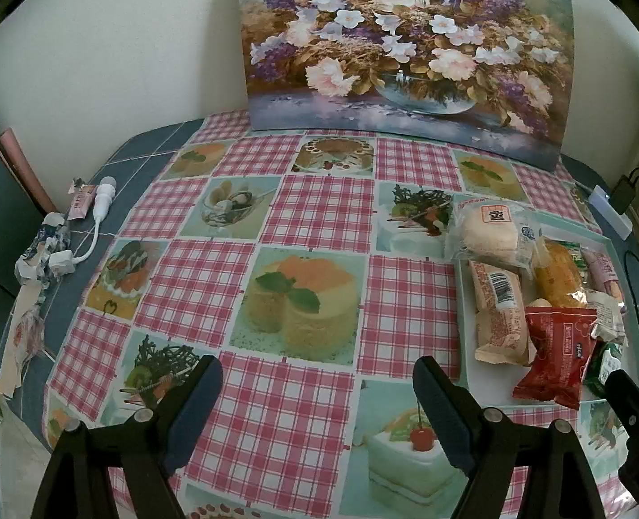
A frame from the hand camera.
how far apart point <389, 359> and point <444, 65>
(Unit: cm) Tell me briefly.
About 44 centimetres apart.
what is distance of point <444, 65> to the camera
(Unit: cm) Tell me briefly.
33 centimetres, roughly.
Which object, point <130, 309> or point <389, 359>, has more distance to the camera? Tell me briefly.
Probably point <130, 309>.
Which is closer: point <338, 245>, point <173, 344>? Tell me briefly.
Point <173, 344> is in front.
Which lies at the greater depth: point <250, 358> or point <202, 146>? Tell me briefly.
Looks like point <202, 146>.
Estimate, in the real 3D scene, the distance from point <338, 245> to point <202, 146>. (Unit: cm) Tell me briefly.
About 37 centimetres apart.
